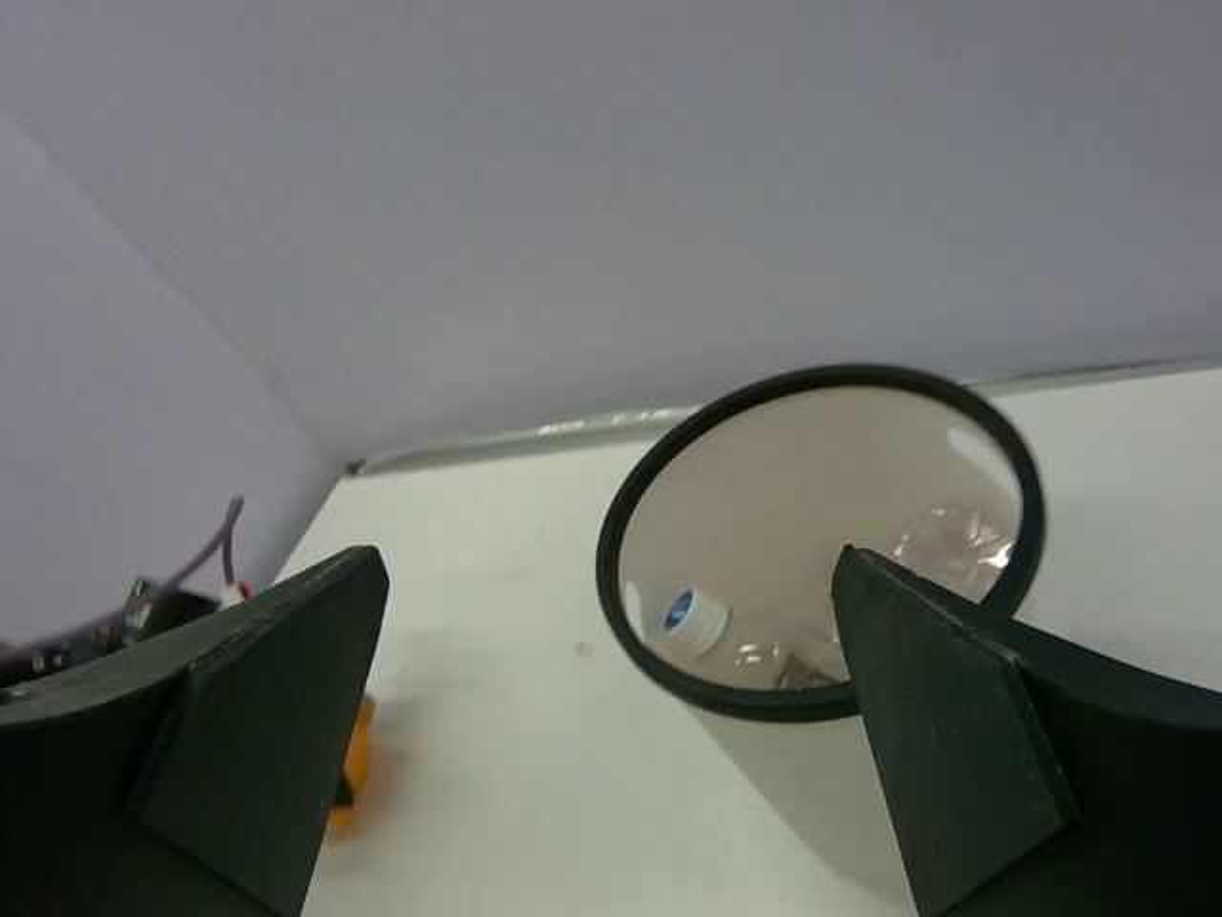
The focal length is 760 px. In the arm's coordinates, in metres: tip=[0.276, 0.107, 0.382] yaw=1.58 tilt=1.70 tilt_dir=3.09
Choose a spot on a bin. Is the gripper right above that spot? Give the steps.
Bin: at (808, 463)
Where the gripper would land: below the picture
Offset right in the picture ≈ 0.033 m
Offset up in the picture ≈ 0.211 m
Picture right, in the arm's axes = (cos(yaw), sin(yaw)) = (cos(1.58), sin(1.58)) = (-0.009, 1.000)
Picture up, in the arm's axes = (-sin(yaw), cos(yaw)) = (-1.000, -0.009)
Move = offset right · picture right + offset up · picture up = 0.033 · (-0.009, 1.000) + 0.211 · (-1.000, -0.009) = (-0.211, 0.031) m
Goal = tip + move = (0.276, 0.107) + (-0.211, 0.031) = (0.065, 0.138) m
Distance to move = √((-0.211)² + 0.031²) = 0.213 m
Lined up (within 0.02 m)? 0.213 ≥ 0.02, so no
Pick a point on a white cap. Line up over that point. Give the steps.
White cap: at (697, 619)
Where the gripper would land: below the picture
Offset right in the picture ≈ -0.041 m
Offset up in the picture ≈ 0.134 m
Picture right, in the arm's axes = (cos(yaw), sin(yaw)) = (cos(1.58), sin(1.58)) = (-0.009, 1.000)
Picture up, in the arm's axes = (-sin(yaw), cos(yaw)) = (-1.000, -0.009)
Move = offset right · picture right + offset up · picture up = -0.041 · (-0.009, 1.000) + 0.134 · (-1.000, -0.009) = (-0.134, -0.042) m
Goal = tip + move = (0.276, 0.107) + (-0.134, -0.042) = (0.142, 0.065) m
Distance to move = √((-0.134)² + (-0.042)²) = 0.140 m
Lined up already (within 0.02 m)? 0.140 ≥ 0.02, so no
